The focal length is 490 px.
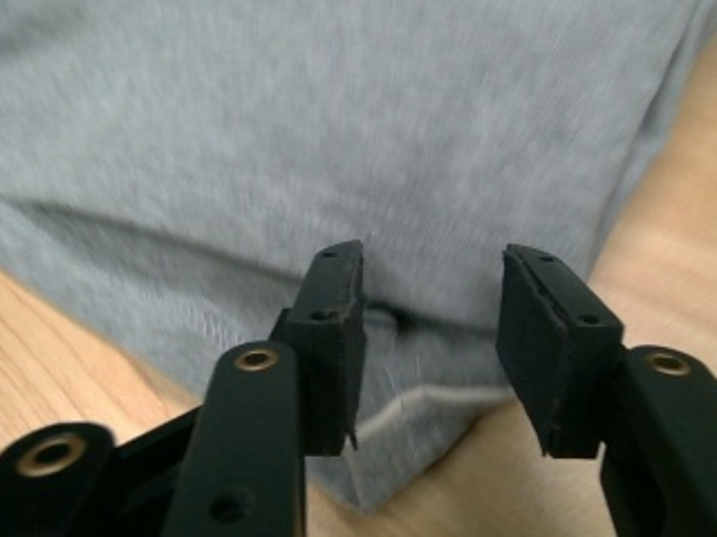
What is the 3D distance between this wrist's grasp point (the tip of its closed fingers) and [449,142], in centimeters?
3.7

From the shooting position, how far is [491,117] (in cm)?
11.3

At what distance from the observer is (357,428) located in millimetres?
91

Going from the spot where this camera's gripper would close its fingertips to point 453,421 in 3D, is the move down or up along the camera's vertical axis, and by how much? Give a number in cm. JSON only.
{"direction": "down", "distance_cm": 2.3}

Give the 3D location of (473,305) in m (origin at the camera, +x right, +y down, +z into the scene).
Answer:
(0.023, 0.007, 0.094)

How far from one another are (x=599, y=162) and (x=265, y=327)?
0.277 feet

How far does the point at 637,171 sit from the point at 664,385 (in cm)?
7.7

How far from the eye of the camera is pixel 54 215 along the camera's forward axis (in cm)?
14.0

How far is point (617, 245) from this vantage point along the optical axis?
0.122 m

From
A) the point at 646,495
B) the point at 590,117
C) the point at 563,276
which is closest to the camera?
the point at 646,495

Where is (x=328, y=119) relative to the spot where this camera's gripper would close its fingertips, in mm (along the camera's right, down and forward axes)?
(-24, -43, 9)

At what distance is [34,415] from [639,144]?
0.526ft

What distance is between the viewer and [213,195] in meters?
0.123

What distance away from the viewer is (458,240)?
9.8cm

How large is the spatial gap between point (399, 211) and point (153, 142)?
7.5cm

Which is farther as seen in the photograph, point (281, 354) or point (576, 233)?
point (576, 233)

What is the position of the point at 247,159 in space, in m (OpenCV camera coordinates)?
(-0.027, -0.027, 0.124)

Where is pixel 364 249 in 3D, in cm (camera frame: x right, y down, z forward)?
(0.1, -0.4, 9.9)

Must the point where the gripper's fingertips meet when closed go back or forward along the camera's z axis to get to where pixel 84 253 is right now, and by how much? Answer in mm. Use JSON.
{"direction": "forward", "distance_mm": 24}

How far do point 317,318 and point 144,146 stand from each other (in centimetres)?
9.1

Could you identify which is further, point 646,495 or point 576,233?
point 576,233

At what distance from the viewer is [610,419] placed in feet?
0.221

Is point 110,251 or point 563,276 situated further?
point 110,251

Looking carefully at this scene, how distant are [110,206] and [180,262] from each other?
0.97 inches

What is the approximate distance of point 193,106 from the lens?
0.448 feet

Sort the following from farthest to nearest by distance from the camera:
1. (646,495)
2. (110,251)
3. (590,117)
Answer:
1. (110,251)
2. (590,117)
3. (646,495)

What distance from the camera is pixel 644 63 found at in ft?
0.379
